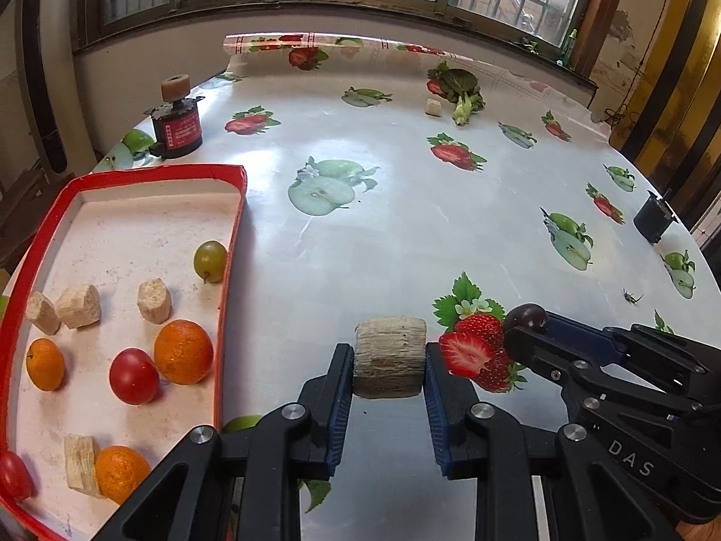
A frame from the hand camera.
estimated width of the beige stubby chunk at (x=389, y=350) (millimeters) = 26
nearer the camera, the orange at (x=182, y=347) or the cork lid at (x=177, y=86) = orange
